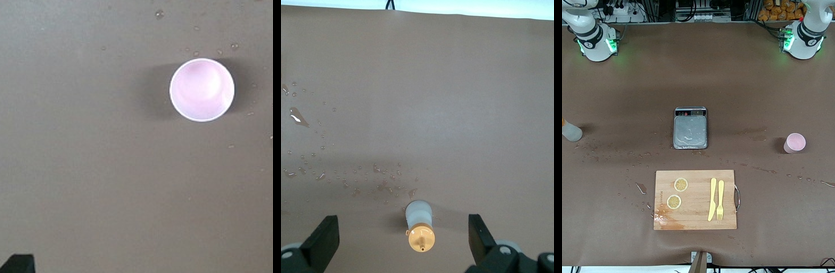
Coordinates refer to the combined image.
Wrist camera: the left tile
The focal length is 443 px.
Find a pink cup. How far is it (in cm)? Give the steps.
Location: (204, 90)
Endpoints: (170, 90), (234, 90)
Size in the image = 234 - 170 = 64 px
Actual size ~ 8.2 cm
Distance = focal length * actual size / size in the image = 443 * 8.2 / 64 = 56.8 cm
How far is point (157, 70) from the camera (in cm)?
60.7
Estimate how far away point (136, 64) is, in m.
0.605
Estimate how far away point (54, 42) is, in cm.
59.8
